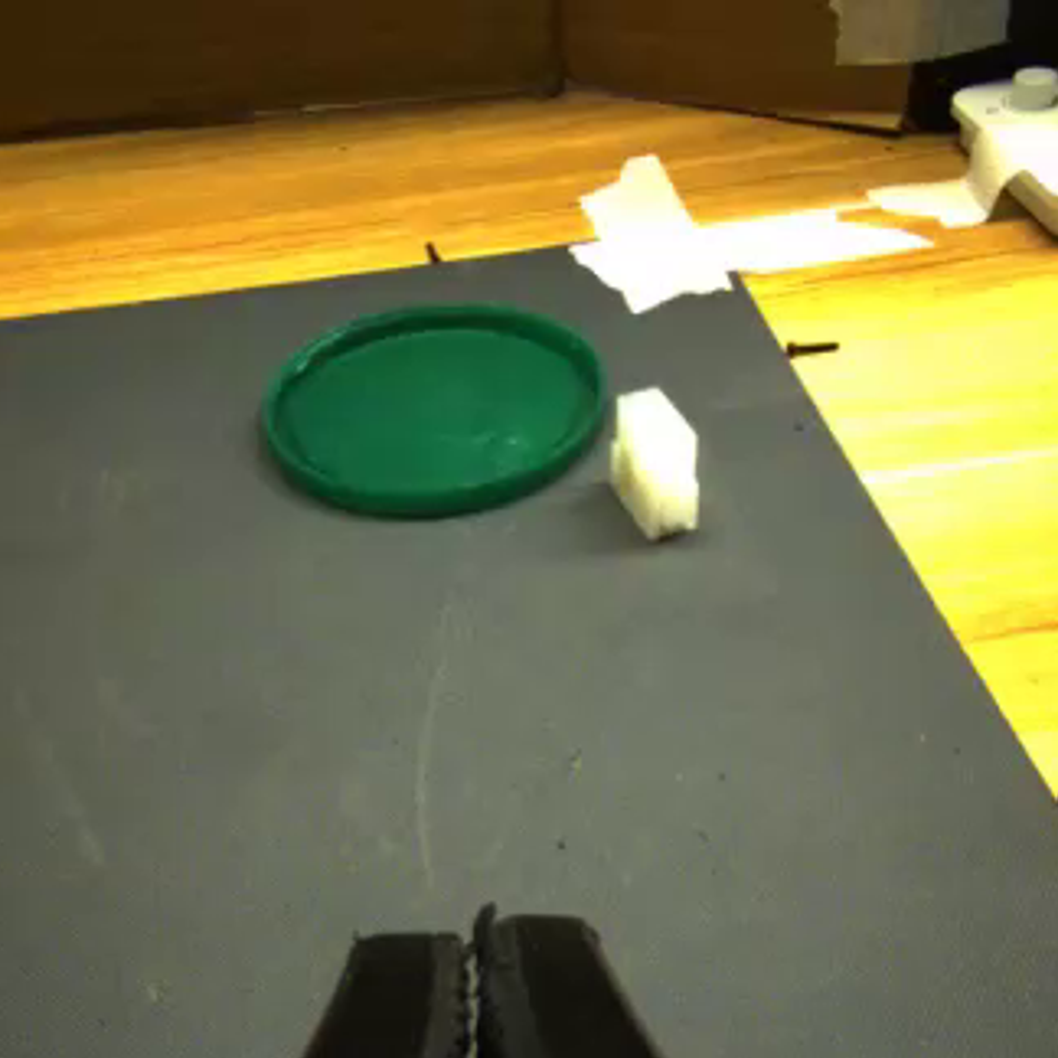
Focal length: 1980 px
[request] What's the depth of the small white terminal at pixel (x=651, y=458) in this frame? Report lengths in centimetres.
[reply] 38.0 centimetres
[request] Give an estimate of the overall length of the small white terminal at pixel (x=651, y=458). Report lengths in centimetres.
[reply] 3.0 centimetres
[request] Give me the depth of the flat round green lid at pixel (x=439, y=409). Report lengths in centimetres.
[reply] 42.8 centimetres
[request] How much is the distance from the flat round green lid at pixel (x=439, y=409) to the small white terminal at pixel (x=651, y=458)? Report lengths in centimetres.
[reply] 6.6 centimetres
